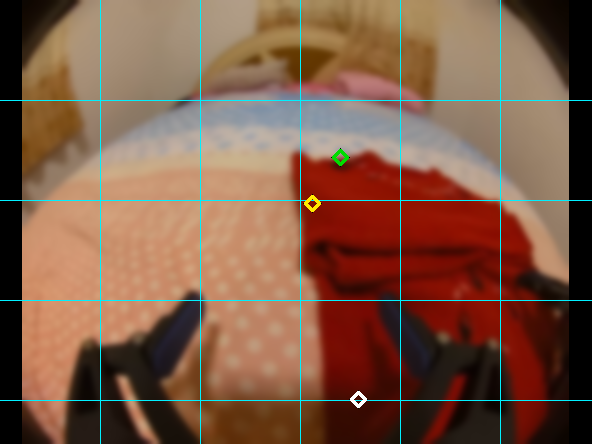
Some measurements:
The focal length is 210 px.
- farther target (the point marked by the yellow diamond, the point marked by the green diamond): the point marked by the green diamond
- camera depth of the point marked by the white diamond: 9.0 cm
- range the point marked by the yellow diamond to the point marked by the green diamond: 18.5 cm
